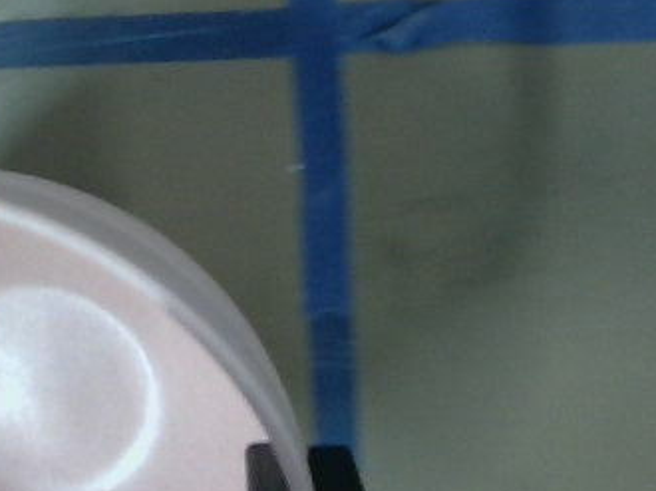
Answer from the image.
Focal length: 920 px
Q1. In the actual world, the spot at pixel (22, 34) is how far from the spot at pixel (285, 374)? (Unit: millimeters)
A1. About 94mm

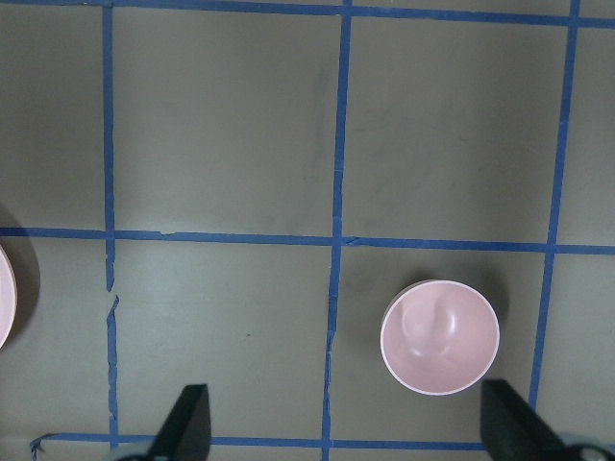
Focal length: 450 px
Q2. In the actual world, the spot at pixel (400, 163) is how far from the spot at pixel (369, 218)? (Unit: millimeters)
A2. About 66mm

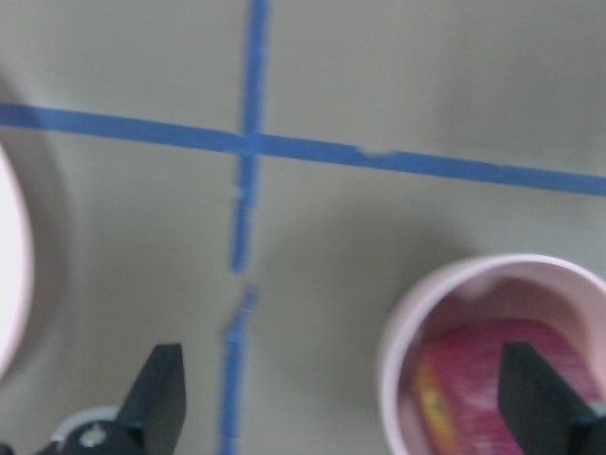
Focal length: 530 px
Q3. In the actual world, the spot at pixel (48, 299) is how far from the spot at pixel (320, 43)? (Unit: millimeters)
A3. About 176mm

